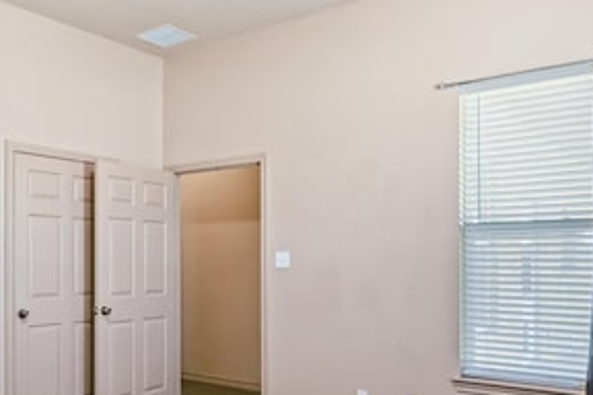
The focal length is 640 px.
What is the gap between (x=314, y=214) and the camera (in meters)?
4.57

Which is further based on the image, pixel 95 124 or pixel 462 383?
pixel 95 124

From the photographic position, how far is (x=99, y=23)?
15.2 ft

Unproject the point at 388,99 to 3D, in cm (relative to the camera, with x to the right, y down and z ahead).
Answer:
(56, -62, 435)

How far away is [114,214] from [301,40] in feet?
6.15

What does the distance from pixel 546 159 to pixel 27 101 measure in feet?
10.8

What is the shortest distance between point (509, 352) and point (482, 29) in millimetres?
1878

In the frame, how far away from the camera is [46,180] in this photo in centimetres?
440

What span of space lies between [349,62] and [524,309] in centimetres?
192

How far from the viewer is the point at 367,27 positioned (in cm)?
446

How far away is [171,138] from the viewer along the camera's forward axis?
5340 mm

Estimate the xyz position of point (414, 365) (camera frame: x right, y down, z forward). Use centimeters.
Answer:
(71, 105, 411)

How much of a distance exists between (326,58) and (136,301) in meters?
2.29

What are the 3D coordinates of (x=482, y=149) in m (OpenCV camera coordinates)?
(1.06, -0.27, 4.04)

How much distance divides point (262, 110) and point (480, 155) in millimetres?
1614

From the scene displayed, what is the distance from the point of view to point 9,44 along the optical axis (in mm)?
4191

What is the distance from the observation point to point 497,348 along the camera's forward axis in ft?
12.8

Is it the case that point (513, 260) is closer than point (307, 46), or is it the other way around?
point (513, 260)

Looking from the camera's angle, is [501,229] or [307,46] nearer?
[501,229]

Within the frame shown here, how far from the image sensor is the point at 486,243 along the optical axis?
157 inches

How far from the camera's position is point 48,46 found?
14.7ft
